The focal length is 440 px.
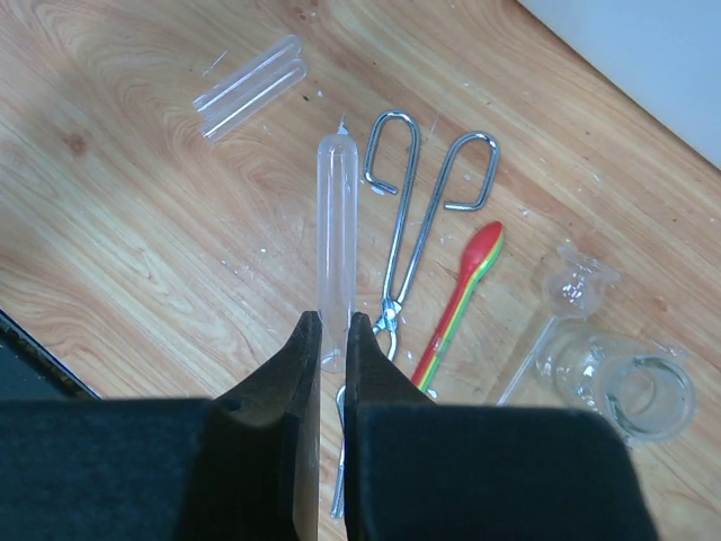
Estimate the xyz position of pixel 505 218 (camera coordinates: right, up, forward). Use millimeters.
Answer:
(88, 29, 259)

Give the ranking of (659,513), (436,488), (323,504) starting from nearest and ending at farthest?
(436,488)
(323,504)
(659,513)

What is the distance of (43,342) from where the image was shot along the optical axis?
28.0 centimetres

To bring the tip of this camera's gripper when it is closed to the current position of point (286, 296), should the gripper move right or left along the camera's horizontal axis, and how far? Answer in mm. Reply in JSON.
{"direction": "left", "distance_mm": 37}

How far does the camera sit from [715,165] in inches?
9.58

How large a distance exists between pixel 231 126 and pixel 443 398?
211 mm

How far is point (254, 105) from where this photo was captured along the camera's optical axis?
0.27 m

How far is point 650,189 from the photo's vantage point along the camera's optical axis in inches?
9.96

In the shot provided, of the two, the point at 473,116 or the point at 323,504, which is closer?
the point at 323,504

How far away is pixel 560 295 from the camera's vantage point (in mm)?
253

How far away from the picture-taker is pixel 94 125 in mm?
282

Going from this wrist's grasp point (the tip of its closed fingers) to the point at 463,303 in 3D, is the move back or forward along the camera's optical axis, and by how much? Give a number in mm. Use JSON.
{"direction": "forward", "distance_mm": 105}

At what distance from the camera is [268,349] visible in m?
0.27

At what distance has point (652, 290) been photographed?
251 millimetres

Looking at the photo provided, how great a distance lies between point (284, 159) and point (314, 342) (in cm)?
18.2

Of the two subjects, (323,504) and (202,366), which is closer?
(323,504)

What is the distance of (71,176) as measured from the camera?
11.10 inches

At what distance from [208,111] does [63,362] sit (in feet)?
0.61

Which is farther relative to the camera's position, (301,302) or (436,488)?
(301,302)

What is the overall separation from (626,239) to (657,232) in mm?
18

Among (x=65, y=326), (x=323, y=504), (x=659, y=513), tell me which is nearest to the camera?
(x=323, y=504)

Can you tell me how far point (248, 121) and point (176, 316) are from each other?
0.13m

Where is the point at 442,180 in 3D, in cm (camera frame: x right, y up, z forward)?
(5.0, 5.1, 26.0)

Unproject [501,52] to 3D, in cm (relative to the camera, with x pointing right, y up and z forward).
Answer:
(8.7, 13.0, 26.2)

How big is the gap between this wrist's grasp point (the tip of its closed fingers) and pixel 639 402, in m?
0.13

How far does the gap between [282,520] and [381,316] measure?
19.8 cm

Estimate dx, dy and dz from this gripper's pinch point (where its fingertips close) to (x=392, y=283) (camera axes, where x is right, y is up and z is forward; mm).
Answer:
(28, 10, 114)
